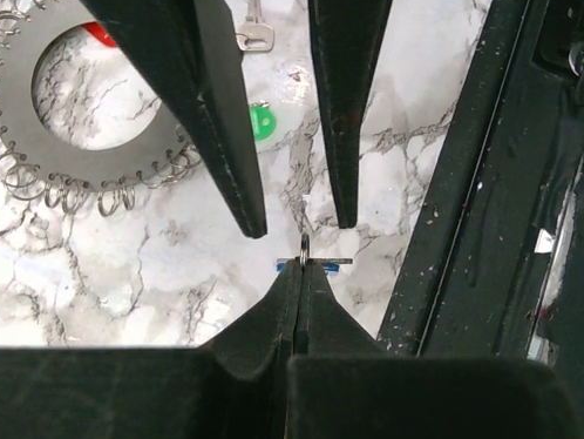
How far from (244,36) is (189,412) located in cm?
30.7

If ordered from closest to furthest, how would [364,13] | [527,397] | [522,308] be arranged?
[527,397]
[364,13]
[522,308]

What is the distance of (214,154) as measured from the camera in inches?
4.33

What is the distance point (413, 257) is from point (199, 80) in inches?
8.75

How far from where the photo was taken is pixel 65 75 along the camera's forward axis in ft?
1.026

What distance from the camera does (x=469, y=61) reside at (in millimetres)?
306

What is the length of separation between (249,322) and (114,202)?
0.752 ft

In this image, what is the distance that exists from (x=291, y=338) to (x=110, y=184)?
242 millimetres

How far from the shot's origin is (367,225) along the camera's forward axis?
0.291 metres

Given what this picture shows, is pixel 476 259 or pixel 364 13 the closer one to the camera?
pixel 364 13

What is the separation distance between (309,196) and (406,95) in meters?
0.095

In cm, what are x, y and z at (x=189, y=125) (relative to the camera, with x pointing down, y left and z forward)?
(-2.1, 2.3, 10.4)

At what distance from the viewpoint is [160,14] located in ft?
0.281

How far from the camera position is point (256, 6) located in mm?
315

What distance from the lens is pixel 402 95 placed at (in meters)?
0.303

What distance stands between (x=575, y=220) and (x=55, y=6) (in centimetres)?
36.8

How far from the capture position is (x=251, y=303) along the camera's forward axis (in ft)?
0.940

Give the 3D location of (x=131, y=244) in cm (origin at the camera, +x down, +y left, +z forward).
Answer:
(1.6, 10.0, 29.4)

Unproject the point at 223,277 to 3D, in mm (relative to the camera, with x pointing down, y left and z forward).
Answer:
(36, 42, 289)

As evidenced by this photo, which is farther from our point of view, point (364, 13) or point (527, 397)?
point (364, 13)

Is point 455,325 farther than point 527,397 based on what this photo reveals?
Yes

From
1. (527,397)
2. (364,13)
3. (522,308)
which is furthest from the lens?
(522,308)

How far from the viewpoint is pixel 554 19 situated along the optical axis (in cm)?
30.4
